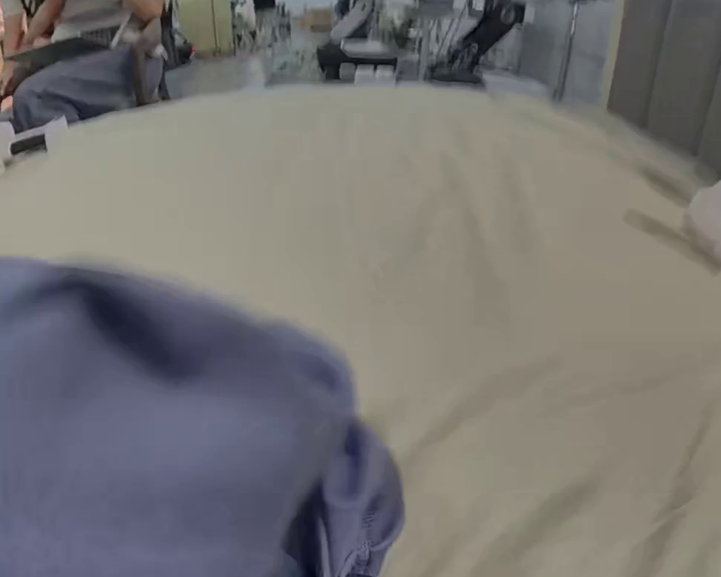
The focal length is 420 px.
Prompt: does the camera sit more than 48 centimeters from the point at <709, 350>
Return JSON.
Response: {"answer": false}

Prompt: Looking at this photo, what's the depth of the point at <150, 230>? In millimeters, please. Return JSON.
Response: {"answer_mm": 312}

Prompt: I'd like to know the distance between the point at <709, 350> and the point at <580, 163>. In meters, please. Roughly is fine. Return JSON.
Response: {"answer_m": 0.31}

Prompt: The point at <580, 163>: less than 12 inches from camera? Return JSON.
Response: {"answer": false}

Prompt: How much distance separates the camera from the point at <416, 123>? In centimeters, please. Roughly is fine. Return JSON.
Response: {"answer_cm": 54}

